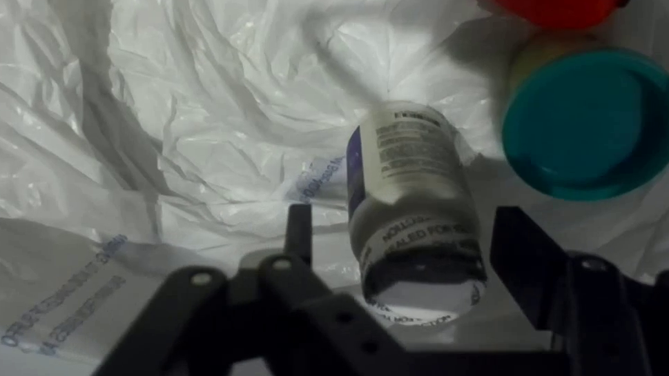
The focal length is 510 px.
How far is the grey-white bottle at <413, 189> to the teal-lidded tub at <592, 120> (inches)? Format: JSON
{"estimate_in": 2.3}
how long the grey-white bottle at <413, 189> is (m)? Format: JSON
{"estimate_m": 0.090}
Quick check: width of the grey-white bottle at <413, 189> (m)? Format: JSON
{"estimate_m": 0.044}
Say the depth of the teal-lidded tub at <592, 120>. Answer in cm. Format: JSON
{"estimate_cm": 15.9}
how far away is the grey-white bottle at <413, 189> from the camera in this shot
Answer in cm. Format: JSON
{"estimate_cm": 17.3}
